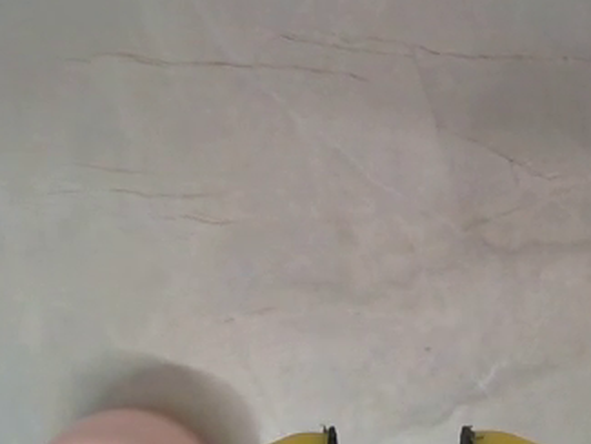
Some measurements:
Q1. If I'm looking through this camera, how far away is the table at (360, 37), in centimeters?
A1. The camera is 15.5 centimeters from the table at (360, 37).

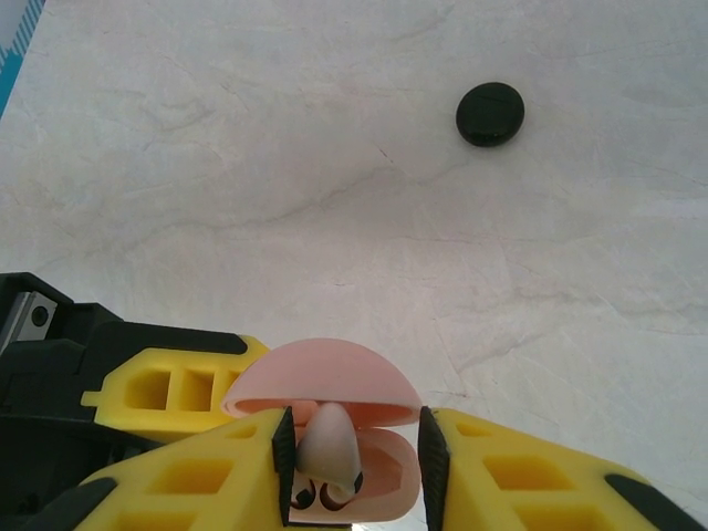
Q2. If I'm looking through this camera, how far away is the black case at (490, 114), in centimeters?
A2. The camera is 32.1 centimeters from the black case at (490, 114).

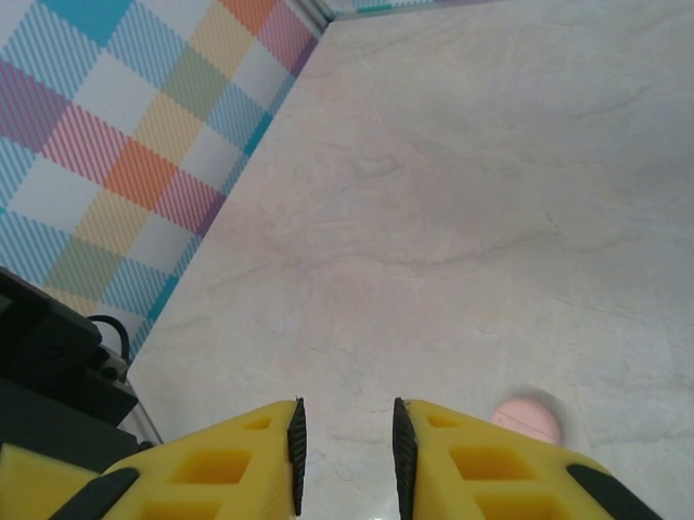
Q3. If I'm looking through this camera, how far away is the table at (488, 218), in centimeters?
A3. The camera is 41.0 centimeters from the table at (488, 218).

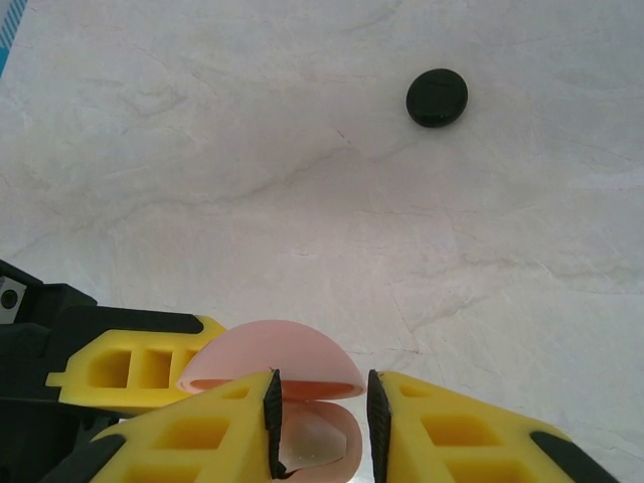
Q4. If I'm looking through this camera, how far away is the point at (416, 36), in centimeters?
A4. The camera is 35.6 centimeters from the point at (416, 36).

